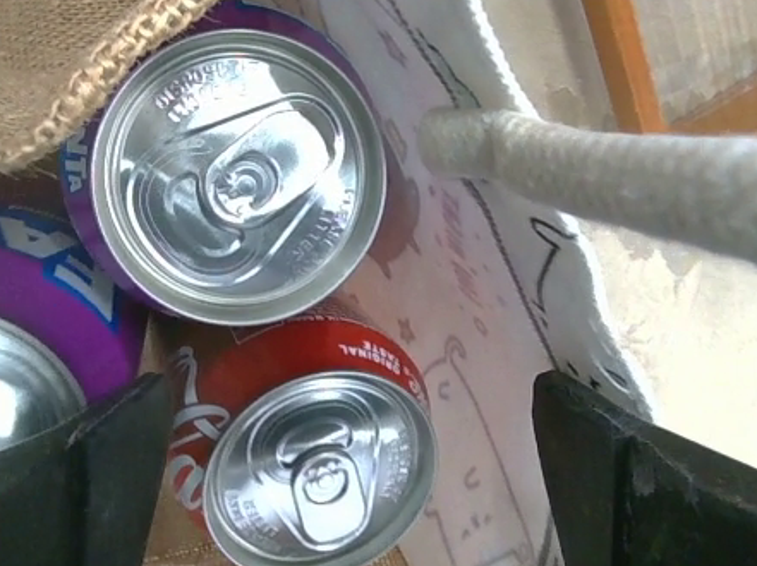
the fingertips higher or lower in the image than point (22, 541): Higher.
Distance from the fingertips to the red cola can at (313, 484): 2.4 centimetres.
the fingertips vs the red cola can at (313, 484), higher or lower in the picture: Higher.
